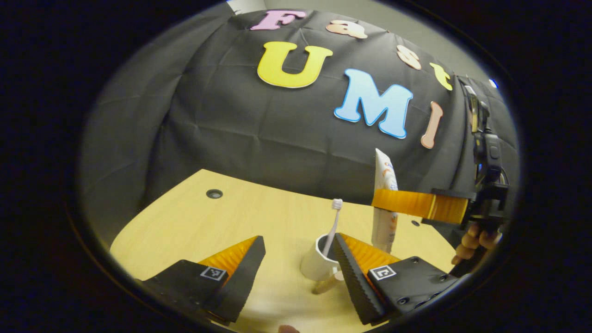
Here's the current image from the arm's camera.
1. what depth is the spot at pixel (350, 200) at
794 mm
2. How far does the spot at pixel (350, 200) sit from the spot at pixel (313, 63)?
876 mm
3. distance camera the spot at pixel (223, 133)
659 mm
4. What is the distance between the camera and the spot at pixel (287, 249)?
322 mm
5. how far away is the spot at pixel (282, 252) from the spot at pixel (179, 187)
465 mm
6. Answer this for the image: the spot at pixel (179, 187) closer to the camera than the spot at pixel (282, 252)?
no
